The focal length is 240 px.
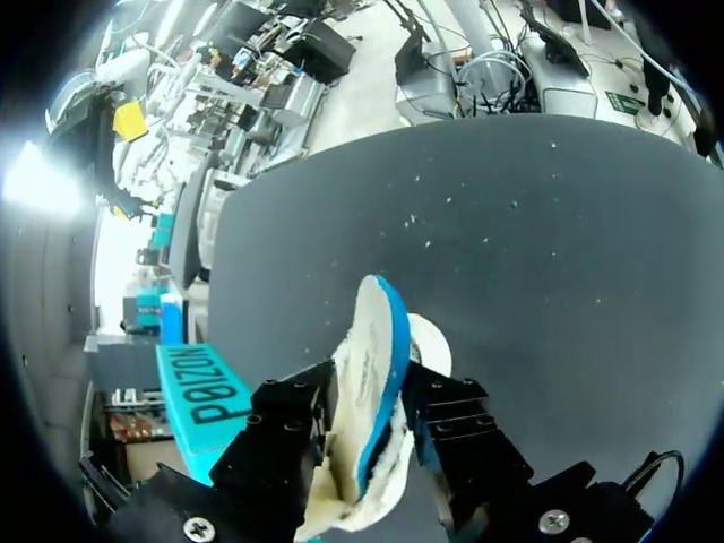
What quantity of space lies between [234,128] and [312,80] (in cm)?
152.6

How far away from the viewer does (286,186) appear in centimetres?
32.7

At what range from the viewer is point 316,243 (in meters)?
0.268

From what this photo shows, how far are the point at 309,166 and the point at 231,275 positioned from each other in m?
0.277

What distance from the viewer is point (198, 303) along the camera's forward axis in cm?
102.2

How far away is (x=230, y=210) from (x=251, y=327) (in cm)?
30.6

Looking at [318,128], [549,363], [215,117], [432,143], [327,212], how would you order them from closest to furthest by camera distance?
[549,363] → [432,143] → [327,212] → [318,128] → [215,117]

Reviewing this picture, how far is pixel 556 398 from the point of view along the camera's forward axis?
0.113 metres

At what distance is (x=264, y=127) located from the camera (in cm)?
169.9

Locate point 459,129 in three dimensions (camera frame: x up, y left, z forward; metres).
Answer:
(0.133, -0.081, 0.173)

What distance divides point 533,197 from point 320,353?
249 mm

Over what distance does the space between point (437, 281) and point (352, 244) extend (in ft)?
0.311

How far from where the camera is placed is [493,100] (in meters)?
0.640

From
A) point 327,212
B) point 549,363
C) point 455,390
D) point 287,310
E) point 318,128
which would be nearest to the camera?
point 455,390

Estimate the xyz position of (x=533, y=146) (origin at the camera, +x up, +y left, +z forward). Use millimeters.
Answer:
(103, -129, 134)

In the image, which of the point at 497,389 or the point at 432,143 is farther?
the point at 432,143

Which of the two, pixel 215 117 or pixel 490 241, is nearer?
pixel 490 241

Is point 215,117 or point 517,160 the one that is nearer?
point 517,160

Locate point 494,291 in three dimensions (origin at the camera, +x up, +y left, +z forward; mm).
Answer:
(-9, -89, 152)

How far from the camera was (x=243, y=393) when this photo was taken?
0.338 metres

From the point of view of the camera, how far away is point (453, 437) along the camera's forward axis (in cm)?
6.0

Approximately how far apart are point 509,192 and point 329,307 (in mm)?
199

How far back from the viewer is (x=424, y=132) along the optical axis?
0.637 feet
